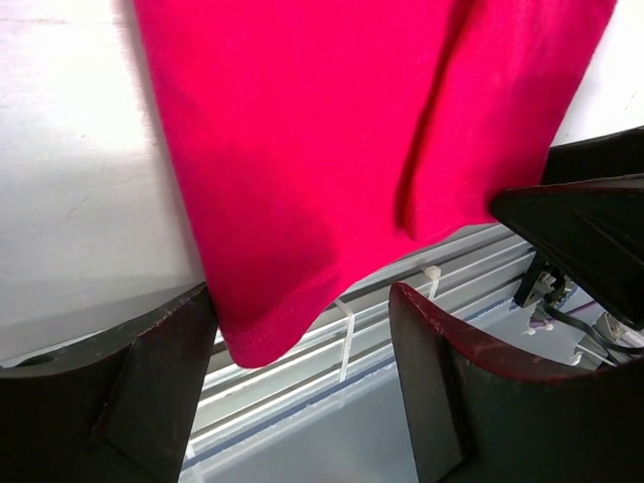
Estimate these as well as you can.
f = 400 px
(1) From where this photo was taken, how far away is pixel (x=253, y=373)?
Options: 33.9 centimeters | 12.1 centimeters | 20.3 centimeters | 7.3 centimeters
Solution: 20.3 centimeters
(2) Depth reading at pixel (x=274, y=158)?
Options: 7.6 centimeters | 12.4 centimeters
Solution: 12.4 centimeters
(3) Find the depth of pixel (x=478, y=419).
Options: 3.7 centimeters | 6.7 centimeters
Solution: 6.7 centimeters
